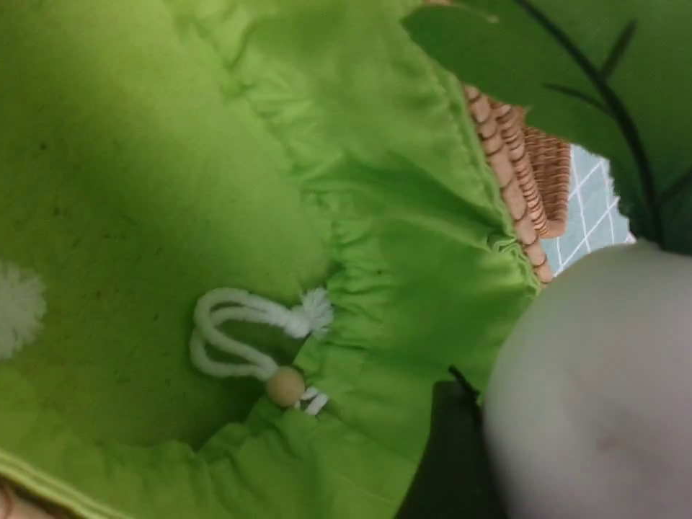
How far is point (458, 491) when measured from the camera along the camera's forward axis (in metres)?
0.078

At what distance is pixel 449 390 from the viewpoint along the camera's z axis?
0.108m

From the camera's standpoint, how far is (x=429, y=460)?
8.6 cm

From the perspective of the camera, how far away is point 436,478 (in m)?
0.081

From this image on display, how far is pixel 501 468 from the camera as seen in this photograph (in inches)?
3.79
